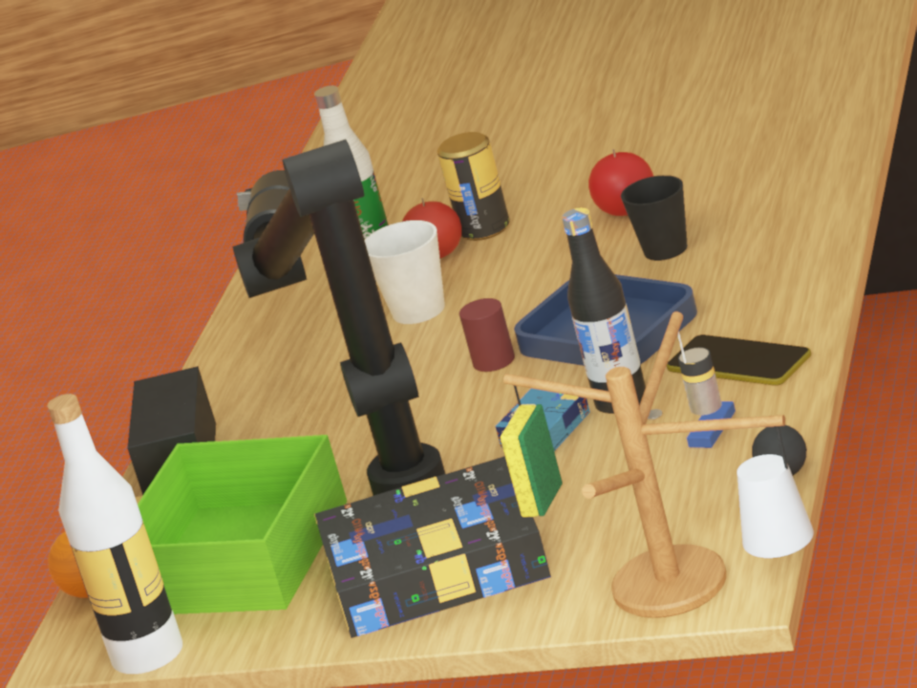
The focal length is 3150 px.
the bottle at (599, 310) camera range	339 cm
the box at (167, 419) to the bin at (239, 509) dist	14 cm
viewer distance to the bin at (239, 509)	346 cm
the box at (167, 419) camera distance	352 cm
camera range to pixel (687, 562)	312 cm
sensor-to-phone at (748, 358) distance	347 cm
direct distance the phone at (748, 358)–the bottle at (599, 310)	19 cm
